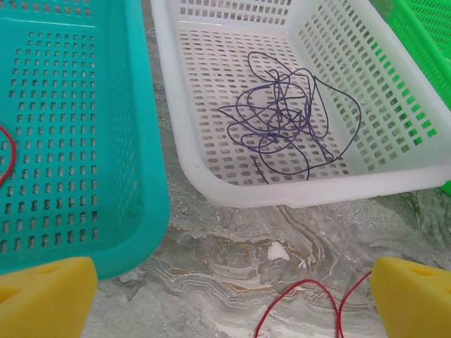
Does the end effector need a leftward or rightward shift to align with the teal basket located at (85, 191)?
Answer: left
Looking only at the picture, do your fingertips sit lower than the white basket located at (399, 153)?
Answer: yes
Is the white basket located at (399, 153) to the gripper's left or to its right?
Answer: right
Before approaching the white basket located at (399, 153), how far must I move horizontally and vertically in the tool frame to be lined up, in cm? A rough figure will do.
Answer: right: 18; down: 4
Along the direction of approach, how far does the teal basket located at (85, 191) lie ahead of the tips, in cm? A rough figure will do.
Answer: 14
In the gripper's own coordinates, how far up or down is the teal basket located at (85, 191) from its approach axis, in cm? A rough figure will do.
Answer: down: 5
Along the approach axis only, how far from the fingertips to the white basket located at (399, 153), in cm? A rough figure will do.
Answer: 20
